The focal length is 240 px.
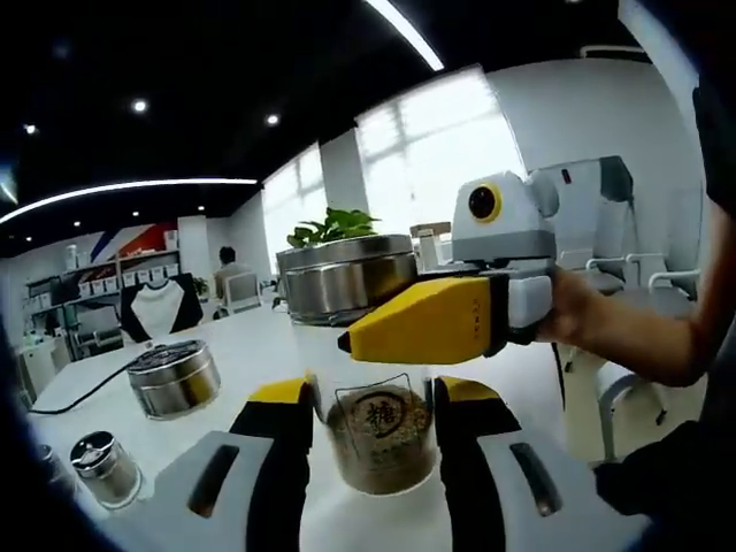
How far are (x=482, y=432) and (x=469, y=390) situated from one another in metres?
0.03

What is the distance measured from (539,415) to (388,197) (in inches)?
103.32

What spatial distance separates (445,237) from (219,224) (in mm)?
4721

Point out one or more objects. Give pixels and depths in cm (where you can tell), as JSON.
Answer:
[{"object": "smaller shaker", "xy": [104, 466]}, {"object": "potted plant", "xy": [334, 227], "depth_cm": 95.2}, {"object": "steel lid", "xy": [173, 377]}, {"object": "white worktop", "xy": [541, 380], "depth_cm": 18.4}, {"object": "seasoning bottle", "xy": [370, 403], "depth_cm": 7.8}]

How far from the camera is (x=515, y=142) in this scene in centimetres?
164.9

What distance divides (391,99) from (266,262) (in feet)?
11.20

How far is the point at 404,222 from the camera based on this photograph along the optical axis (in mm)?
2522

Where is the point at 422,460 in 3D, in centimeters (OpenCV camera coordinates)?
(2.2, 8.6, 8.6)

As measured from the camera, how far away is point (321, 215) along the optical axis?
3198 mm

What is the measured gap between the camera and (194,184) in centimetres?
337.8

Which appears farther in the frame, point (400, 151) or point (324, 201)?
point (324, 201)

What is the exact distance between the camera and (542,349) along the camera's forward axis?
0.24 m

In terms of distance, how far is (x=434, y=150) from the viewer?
2177 mm

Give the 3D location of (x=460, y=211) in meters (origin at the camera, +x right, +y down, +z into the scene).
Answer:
(0.062, -0.046, 0.166)

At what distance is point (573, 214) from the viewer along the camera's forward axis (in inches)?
52.04

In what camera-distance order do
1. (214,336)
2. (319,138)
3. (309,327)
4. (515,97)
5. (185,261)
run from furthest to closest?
1. (185,261)
2. (319,138)
3. (515,97)
4. (214,336)
5. (309,327)

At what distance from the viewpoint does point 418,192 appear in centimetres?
237.7

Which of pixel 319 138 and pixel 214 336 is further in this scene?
pixel 319 138
